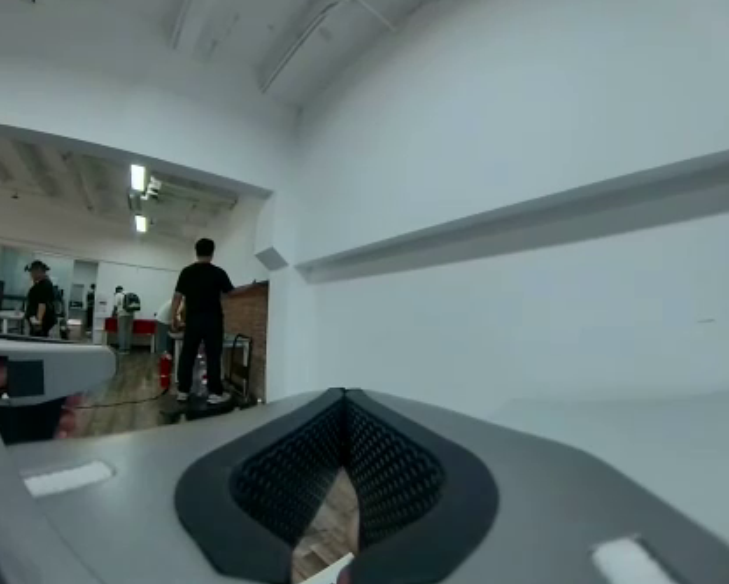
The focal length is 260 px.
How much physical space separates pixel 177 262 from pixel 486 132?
6.951 meters

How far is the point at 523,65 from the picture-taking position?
29.74 inches

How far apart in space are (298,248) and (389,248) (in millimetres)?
832

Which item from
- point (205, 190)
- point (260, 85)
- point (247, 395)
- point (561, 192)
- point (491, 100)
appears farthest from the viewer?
point (205, 190)

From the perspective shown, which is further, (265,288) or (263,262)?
(265,288)

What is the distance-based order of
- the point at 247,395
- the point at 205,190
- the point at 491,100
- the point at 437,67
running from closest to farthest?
the point at 491,100, the point at 437,67, the point at 247,395, the point at 205,190

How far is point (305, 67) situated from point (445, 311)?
2157mm

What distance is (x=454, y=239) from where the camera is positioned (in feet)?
3.888

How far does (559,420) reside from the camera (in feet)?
2.498

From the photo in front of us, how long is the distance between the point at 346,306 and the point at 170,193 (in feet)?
12.628

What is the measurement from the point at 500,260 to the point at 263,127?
217.2 cm

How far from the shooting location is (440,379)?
1211 millimetres

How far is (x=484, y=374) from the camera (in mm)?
1053

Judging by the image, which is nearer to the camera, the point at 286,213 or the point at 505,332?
the point at 505,332

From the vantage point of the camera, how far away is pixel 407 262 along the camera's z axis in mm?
1390

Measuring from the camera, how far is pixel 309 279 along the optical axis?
2.135 m

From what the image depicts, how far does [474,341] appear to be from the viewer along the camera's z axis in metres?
1.100

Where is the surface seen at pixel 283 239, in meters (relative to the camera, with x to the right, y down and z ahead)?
(-0.653, -0.416, 2.022)

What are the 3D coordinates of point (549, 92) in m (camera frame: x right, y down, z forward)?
(0.699, -0.713, 0.703)

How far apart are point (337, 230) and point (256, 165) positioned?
40.38 inches

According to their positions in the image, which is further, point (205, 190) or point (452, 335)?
point (205, 190)

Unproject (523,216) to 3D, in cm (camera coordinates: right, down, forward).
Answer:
(64.1, -29.0, 95.0)

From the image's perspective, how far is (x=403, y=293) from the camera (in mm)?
1399
